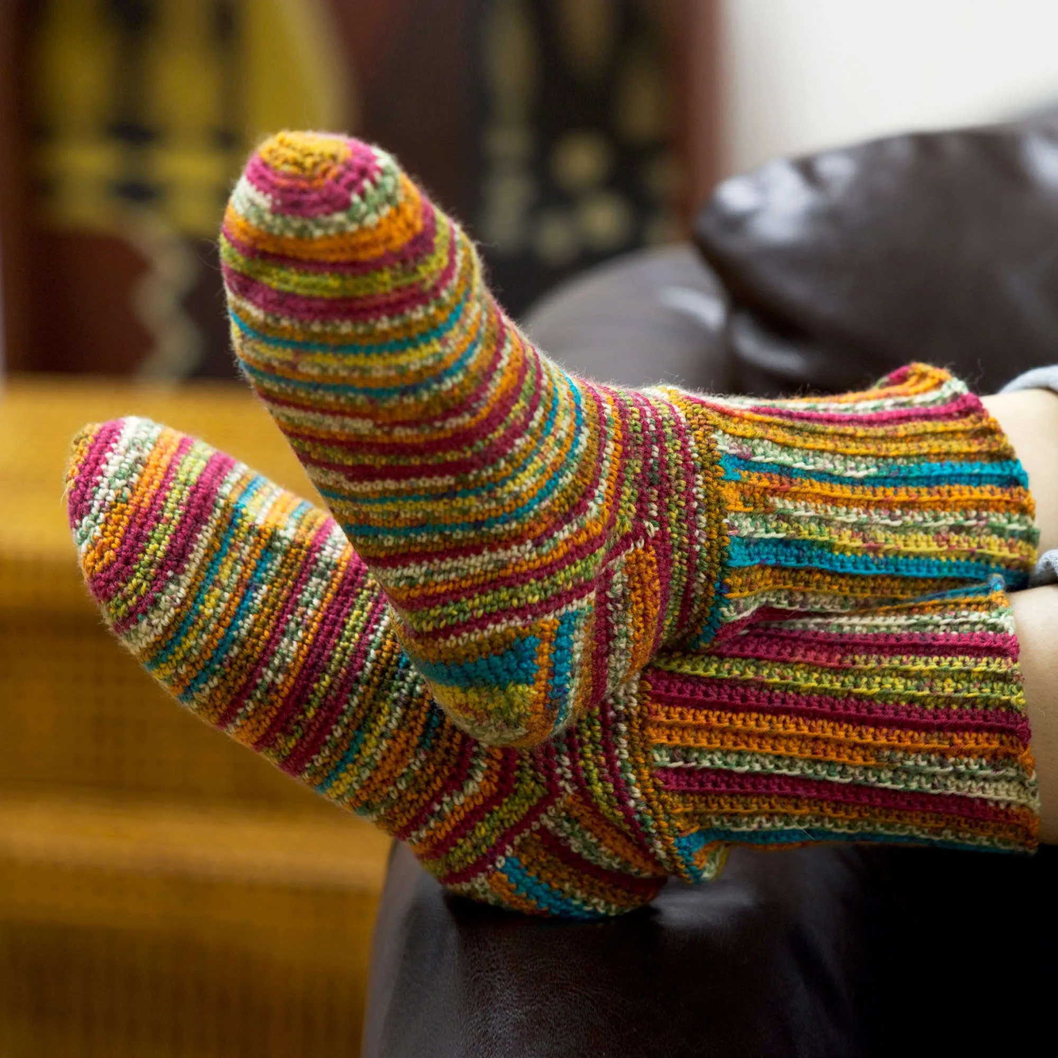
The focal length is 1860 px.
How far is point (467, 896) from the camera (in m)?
0.67
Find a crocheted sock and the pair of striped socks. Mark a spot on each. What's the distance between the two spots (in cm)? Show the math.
Crocheted sock: at (593, 782), depth ≈ 64.1 cm
Pair of striped socks: at (566, 577), depth ≈ 61.6 cm
Difference in the image plane ≈ 7.2 cm
Depth difference = 64.1 - 61.6 = 2.5 cm
Distance = √(difference in the image plane² + depth difference²) = √(7.2² + 2.5²) = 7.6 cm
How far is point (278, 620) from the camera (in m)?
0.64
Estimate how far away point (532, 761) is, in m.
0.65
